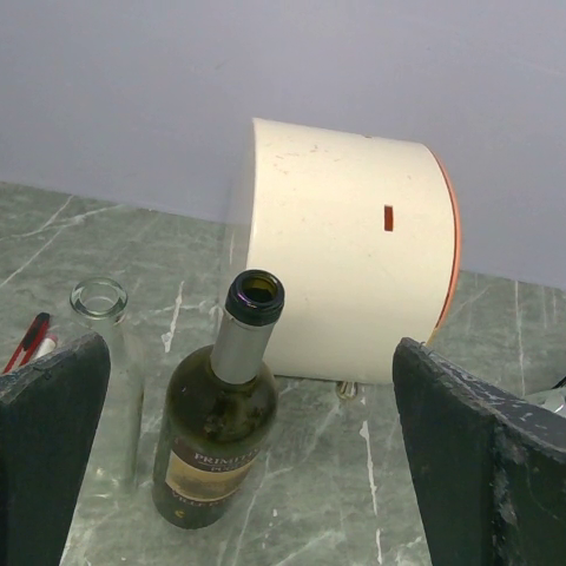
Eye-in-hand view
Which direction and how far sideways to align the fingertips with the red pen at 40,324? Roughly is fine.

24 centimeters to the left.

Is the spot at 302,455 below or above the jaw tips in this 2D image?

Below.

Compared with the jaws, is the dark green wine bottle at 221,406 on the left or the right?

Left.

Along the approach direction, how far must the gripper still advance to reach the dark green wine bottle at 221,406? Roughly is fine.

6 centimeters.

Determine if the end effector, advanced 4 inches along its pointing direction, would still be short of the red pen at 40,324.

Yes.

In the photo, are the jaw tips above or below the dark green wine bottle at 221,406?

Above.

